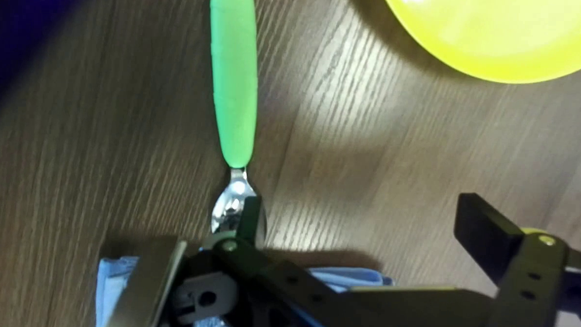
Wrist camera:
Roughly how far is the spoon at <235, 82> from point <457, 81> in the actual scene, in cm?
Approximately 12.6 centimeters.
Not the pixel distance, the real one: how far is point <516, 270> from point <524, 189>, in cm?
I'd say 15.6 centimeters.
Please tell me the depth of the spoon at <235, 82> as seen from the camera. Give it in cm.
That's 16.9 centimeters.
